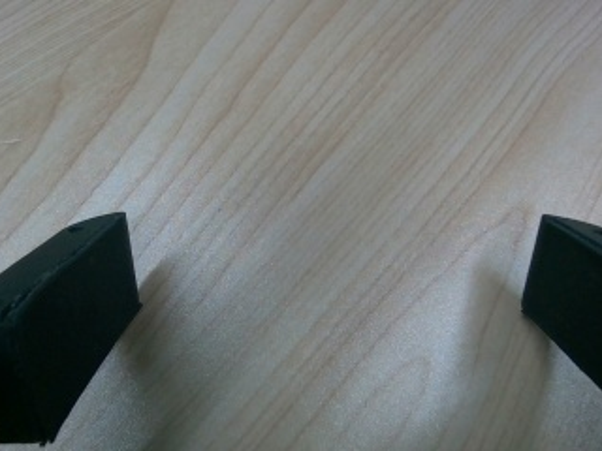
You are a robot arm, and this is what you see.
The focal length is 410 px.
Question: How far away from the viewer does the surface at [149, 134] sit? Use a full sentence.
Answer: In camera coordinates, the surface at [149, 134] has a depth of 11.7 cm.

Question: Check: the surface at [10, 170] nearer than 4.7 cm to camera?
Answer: no

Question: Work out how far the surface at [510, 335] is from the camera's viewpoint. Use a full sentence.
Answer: The surface at [510, 335] has a depth from the camera of 9.4 cm.

